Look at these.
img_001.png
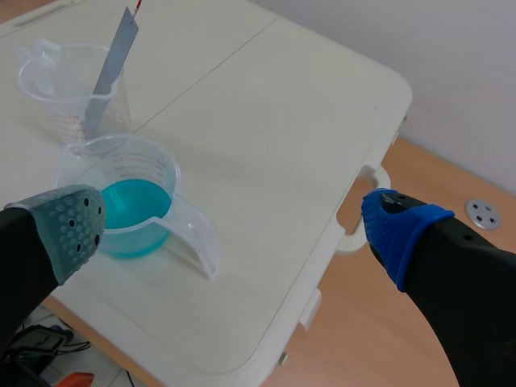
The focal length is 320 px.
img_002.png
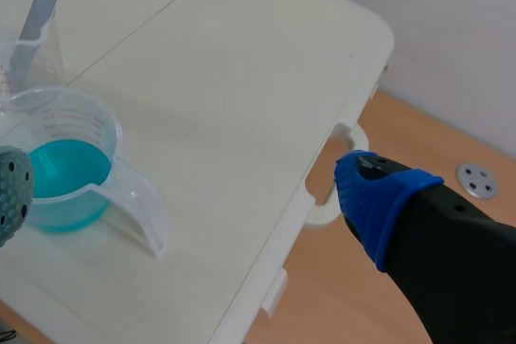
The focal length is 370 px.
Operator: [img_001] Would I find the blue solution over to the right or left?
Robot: left
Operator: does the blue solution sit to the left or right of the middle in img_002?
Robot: left
